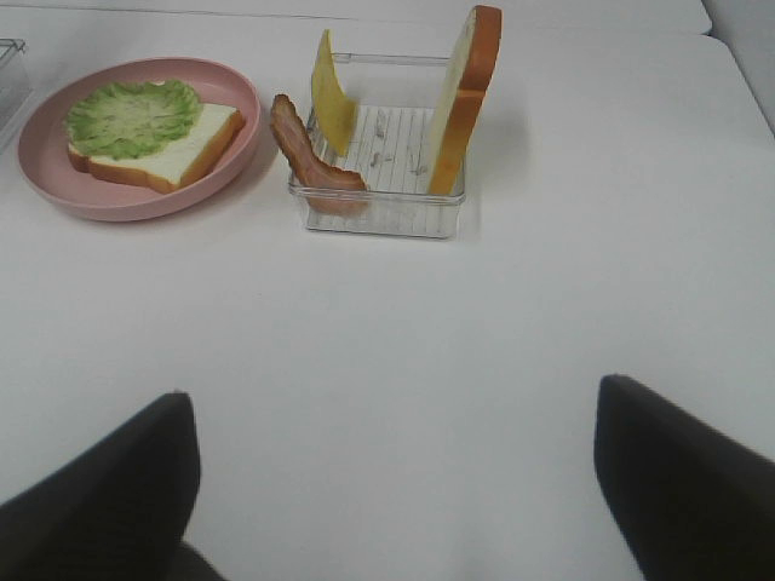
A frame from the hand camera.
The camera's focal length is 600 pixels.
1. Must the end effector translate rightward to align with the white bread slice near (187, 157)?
No
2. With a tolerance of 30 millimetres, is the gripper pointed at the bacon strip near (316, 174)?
No
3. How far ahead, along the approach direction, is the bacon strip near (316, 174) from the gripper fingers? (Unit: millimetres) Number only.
355
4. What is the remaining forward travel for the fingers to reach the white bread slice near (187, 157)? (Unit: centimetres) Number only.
41
